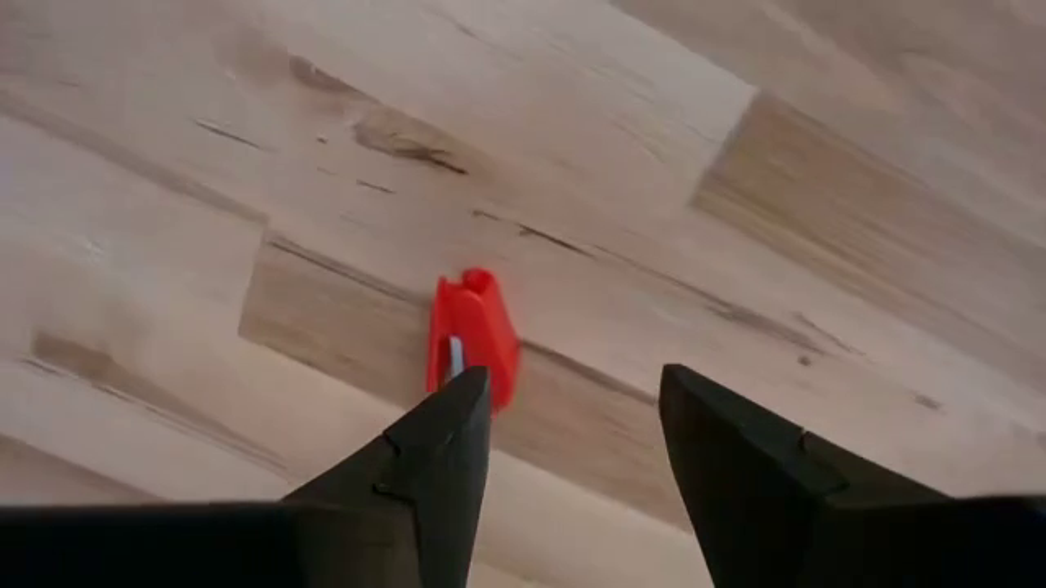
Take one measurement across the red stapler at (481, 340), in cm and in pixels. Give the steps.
True span ≈ 2.6 cm
Edge pixels: (428, 338), (518, 342)
Apparent span = √((518 − 428)² + (342 − 338)²) = 90 px
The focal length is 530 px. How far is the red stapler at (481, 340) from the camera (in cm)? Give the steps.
Depth = focal length × true span ÷ apparent span = 530 × 2.6 ÷ 90 = 15.3 cm
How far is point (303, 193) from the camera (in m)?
0.150
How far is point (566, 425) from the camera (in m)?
0.174
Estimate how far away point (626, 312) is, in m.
0.155
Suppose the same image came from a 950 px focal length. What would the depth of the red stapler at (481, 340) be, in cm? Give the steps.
Depth = focal length × true span ÷ apparent span = 950 × 2.6 ÷ 90 = 27.4 cm
